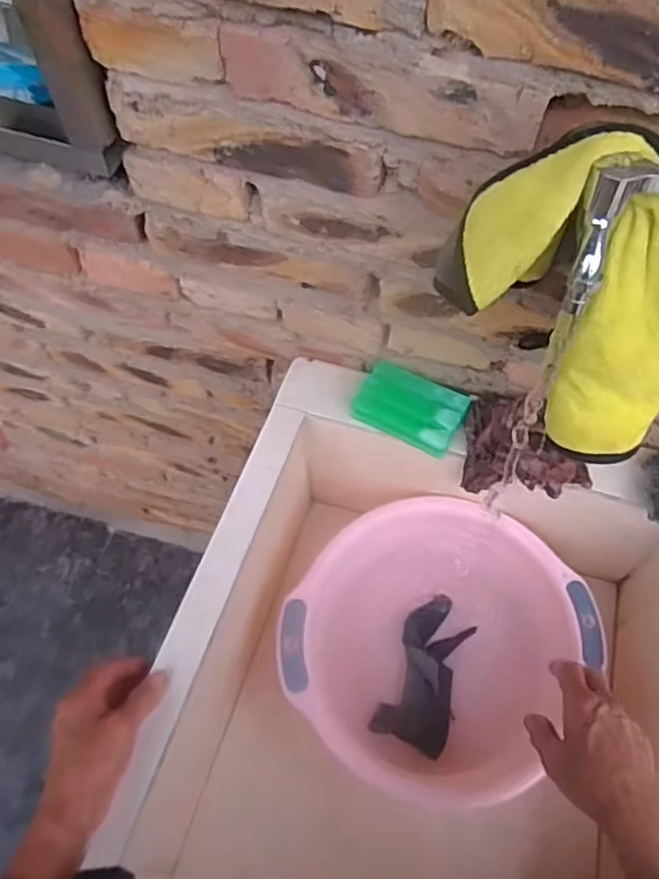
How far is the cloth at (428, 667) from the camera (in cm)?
72.2
